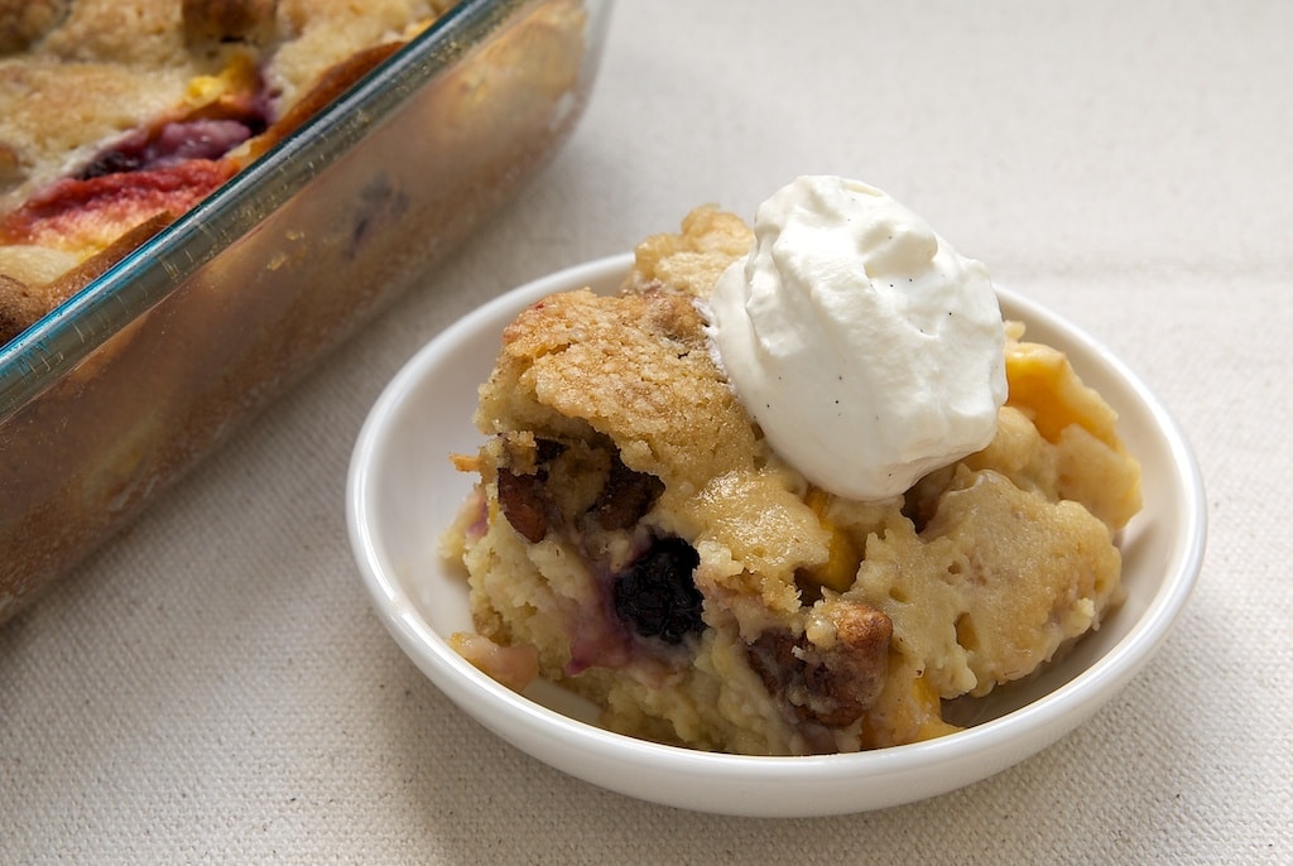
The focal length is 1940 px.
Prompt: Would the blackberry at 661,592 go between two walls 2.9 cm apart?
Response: Yes.

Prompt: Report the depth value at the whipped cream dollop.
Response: It's roughly 29.2 cm from the lens.

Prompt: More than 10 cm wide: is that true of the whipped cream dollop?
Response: No.

